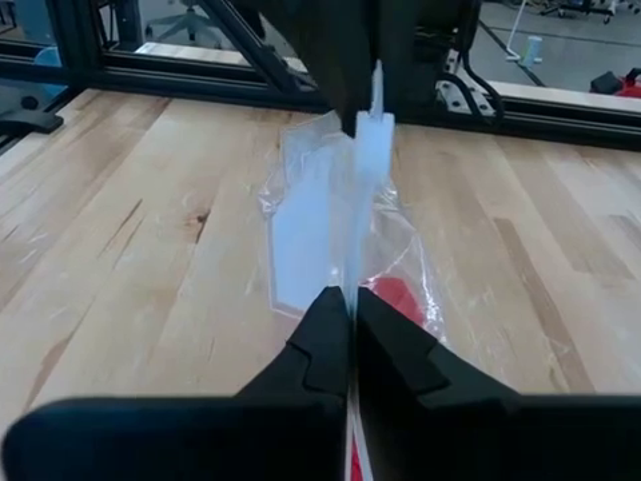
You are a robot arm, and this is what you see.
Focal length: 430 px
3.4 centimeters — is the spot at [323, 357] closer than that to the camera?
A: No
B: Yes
A: No
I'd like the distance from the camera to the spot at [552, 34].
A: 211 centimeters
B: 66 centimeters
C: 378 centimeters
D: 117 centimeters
C: 378 centimeters
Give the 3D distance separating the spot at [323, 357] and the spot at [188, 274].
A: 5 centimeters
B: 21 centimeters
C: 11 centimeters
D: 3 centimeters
B: 21 centimeters
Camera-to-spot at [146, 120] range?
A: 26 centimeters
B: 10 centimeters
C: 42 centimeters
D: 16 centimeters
C: 42 centimeters
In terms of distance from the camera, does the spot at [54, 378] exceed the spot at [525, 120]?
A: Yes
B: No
B: No
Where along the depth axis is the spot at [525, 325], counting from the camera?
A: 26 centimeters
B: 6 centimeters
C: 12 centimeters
A: 26 centimeters
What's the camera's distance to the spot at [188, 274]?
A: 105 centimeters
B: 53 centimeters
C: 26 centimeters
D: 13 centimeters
C: 26 centimeters
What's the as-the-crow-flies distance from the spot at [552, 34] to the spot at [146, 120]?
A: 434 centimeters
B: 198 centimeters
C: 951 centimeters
A: 434 centimeters
